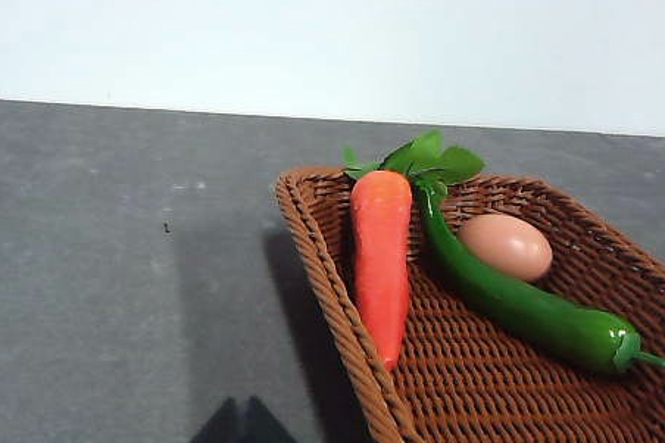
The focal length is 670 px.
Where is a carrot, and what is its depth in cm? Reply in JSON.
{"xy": [381, 196], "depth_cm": 39.5}
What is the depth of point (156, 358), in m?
0.351
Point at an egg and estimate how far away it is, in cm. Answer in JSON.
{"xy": [502, 240], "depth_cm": 41.4}
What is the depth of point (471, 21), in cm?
72.1
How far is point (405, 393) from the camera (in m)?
0.328
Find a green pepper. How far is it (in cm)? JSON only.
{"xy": [596, 342], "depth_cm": 33.6}
